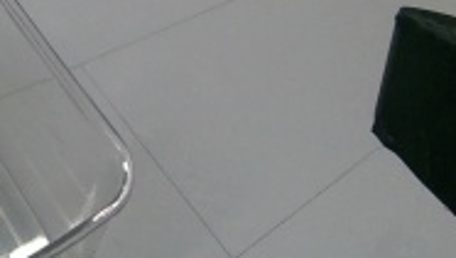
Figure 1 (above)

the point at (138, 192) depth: 178 mm
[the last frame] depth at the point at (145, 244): 169 mm
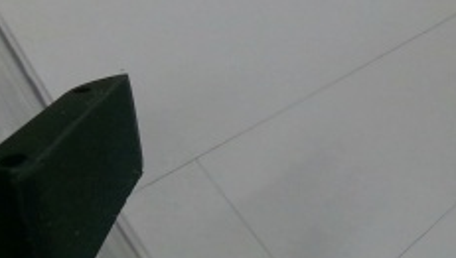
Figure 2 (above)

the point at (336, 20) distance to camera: 265 mm
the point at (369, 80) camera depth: 236 mm
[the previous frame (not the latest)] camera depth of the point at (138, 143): 188 mm
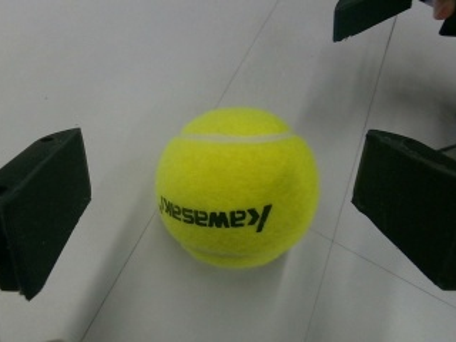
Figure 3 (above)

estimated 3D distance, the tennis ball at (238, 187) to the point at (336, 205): 104 mm
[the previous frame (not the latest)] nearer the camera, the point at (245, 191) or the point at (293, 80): the point at (245, 191)
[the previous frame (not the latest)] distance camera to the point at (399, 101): 227 mm
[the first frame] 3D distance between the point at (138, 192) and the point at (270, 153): 55 mm
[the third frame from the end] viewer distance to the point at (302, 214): 197 mm
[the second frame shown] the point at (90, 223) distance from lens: 82 mm
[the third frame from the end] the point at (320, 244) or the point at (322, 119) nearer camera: the point at (320, 244)
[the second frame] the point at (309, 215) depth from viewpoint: 185 mm
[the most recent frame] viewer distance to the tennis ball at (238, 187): 101 mm
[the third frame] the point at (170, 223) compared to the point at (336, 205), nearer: the point at (170, 223)
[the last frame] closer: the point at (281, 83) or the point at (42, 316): the point at (42, 316)
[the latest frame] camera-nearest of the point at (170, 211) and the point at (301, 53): the point at (170, 211)
